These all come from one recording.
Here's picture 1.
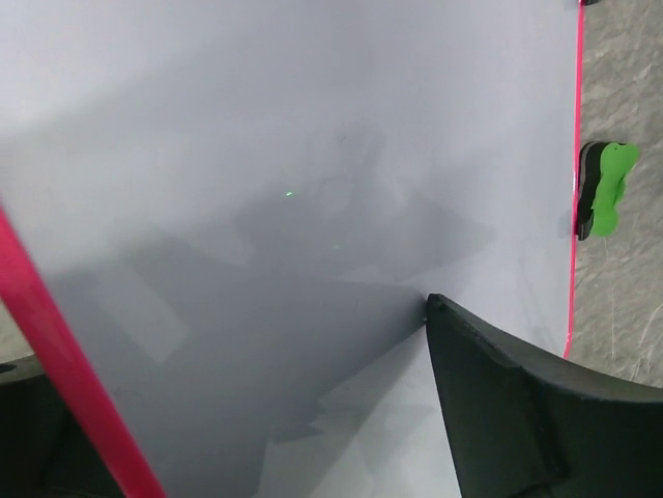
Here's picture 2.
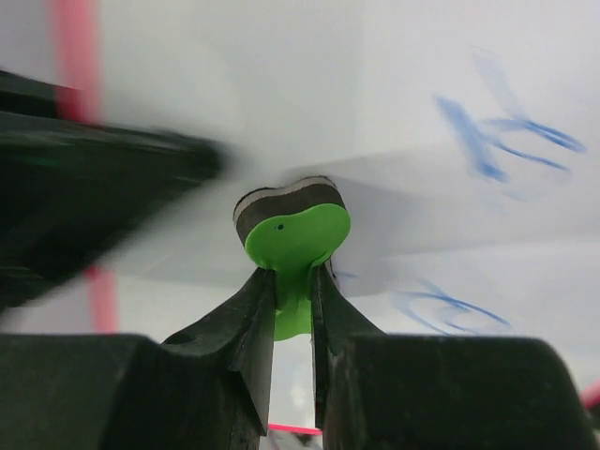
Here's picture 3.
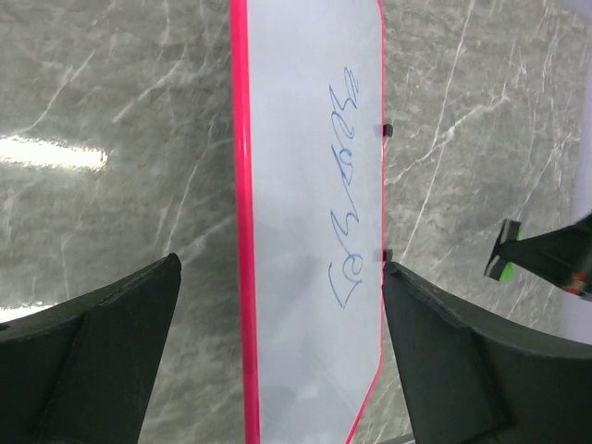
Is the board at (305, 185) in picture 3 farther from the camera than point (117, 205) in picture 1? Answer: yes
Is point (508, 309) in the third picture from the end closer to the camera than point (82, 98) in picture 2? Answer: no
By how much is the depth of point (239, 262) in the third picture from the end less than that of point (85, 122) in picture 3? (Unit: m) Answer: 0.204
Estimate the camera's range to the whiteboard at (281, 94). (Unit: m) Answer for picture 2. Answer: 0.119
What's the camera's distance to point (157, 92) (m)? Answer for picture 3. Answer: 0.322
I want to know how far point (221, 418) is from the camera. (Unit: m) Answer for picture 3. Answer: 0.374
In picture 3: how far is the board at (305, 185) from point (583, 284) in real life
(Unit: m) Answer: 0.293
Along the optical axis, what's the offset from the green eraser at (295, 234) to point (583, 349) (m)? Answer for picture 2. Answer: 0.077
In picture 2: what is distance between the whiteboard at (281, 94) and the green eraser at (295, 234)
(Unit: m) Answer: 0.047
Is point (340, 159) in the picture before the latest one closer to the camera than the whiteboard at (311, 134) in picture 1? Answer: no
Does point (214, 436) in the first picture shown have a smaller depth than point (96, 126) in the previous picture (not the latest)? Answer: yes
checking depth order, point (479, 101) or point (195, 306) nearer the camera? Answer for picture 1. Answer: point (195, 306)
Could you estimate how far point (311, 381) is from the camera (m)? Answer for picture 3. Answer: 0.225
